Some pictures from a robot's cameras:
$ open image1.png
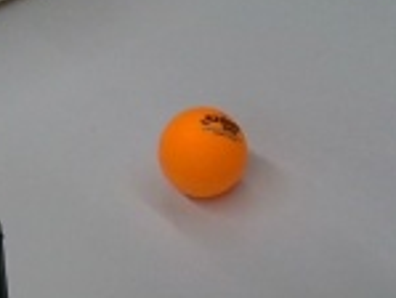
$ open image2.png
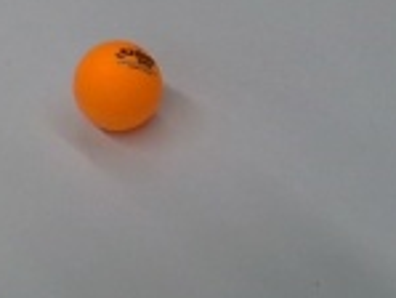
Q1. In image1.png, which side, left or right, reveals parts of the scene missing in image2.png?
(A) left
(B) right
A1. (A) left

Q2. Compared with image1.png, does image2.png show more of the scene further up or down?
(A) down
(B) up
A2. (A) down

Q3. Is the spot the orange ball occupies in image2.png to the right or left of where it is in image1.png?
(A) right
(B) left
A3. (B) left

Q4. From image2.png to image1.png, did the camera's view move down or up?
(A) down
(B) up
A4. (B) up

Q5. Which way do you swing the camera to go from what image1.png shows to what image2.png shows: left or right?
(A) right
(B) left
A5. (A) right

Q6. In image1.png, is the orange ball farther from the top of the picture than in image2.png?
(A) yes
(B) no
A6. (A) yes

